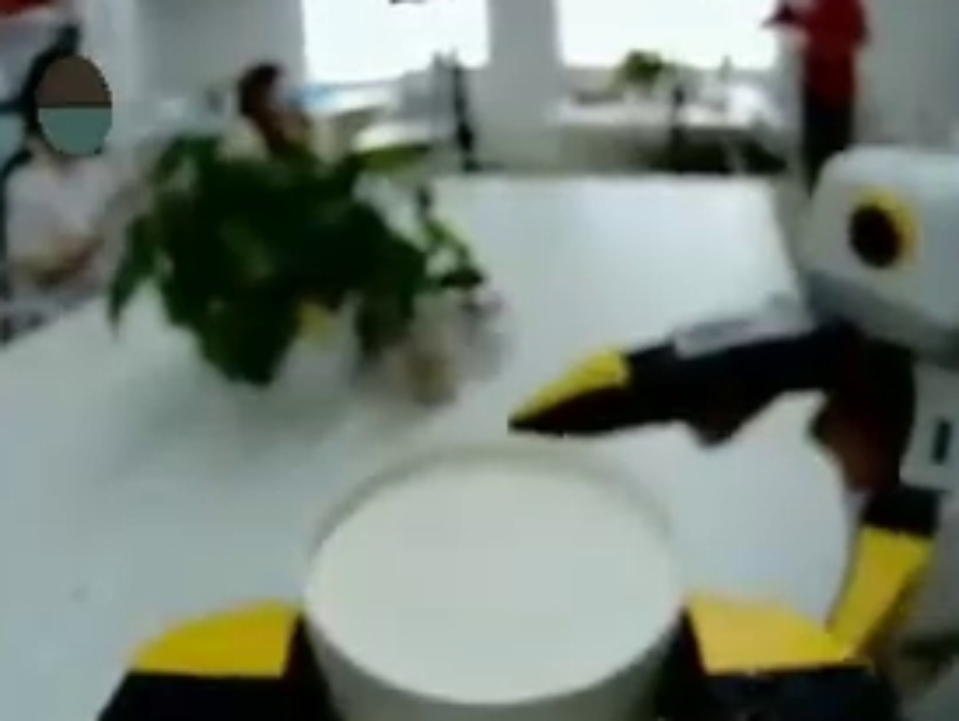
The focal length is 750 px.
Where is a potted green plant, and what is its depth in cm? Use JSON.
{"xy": [260, 250], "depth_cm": 67.9}
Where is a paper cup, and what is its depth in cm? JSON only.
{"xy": [491, 603], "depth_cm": 9.0}
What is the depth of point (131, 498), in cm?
66.0
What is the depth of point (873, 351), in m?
0.251
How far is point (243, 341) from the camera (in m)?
0.734
